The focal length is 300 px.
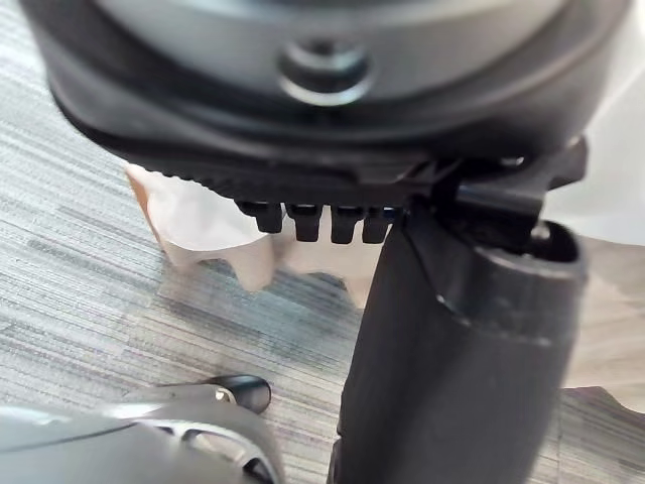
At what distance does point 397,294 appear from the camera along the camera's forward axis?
6.2cm

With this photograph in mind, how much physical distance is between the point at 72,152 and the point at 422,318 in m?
0.77

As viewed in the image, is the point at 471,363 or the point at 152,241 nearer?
the point at 471,363

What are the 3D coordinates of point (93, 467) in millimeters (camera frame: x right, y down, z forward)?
(-84, 72, 102)

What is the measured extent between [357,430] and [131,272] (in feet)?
2.05

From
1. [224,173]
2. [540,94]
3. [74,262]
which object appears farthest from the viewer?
[74,262]

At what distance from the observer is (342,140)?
0.180 feet

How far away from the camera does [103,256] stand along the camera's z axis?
55.3 cm

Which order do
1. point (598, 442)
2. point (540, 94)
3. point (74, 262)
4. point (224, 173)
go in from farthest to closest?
point (598, 442), point (74, 262), point (224, 173), point (540, 94)

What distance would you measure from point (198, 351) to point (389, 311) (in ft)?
1.94

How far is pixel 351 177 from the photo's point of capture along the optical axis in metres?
0.07

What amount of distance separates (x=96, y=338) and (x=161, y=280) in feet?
0.46

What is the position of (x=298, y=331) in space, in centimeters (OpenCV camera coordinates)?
(-7.7, 15.2, 62.4)

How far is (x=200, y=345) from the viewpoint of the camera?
0.57 meters

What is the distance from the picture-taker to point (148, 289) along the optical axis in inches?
22.12

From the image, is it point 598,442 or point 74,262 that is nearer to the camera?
point 74,262

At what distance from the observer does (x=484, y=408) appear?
0.05 metres

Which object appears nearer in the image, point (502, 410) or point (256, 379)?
point (502, 410)

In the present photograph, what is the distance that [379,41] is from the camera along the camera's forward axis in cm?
4.4

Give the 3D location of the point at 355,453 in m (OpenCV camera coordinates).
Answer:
(0.005, 0.045, 0.070)

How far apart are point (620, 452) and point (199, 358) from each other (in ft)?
3.76

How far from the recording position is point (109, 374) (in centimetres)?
51.9

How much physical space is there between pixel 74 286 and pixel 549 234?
0.69 meters
